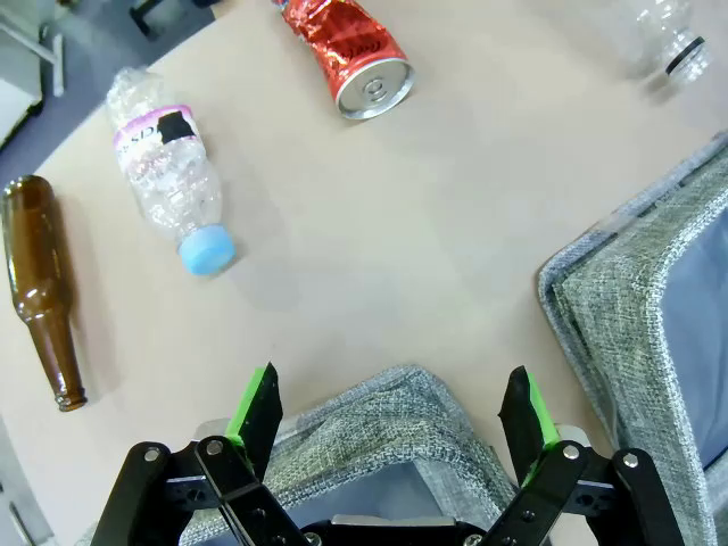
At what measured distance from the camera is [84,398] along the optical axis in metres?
0.260

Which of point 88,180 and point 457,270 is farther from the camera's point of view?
point 88,180

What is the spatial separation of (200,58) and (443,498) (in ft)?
1.182

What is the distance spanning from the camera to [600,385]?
0.673 feet

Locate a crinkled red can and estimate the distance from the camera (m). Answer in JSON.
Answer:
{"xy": [358, 51], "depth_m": 0.211}

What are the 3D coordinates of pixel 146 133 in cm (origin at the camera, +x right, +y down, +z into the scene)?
(-14.0, -9.3, 22.8)

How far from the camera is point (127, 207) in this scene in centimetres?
28.2

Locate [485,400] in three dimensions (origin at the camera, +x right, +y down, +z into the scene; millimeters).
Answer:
(72, 73, 232)

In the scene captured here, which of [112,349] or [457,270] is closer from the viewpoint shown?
[457,270]

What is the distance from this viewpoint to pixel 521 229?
0.775 feet

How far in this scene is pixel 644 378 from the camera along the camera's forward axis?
13.1 centimetres

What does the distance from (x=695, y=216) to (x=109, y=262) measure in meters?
0.362

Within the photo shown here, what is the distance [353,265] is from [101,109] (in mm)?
275

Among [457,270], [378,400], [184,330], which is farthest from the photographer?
[184,330]

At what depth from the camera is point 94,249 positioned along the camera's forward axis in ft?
0.933

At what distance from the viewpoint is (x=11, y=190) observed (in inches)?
9.64

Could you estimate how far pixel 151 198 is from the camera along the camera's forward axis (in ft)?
0.758

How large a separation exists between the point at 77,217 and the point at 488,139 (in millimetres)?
329
